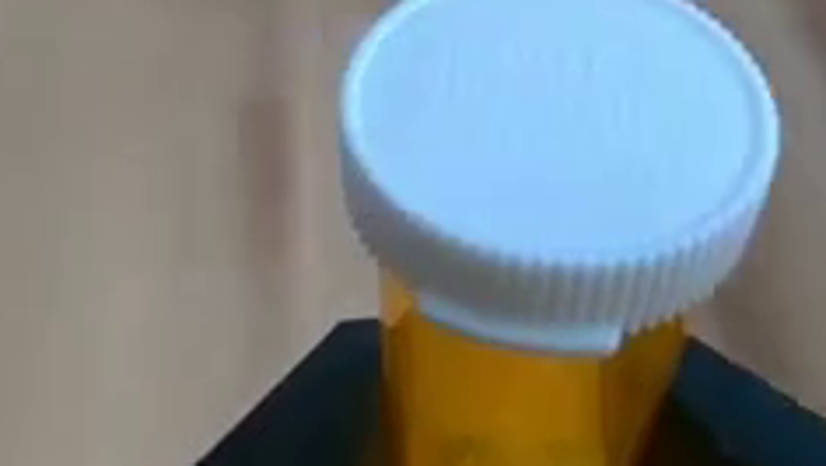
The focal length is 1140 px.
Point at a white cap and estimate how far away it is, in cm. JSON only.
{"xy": [561, 120], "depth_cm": 7.0}
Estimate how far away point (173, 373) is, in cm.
25.0
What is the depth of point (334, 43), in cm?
31.2
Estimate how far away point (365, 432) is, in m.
0.082
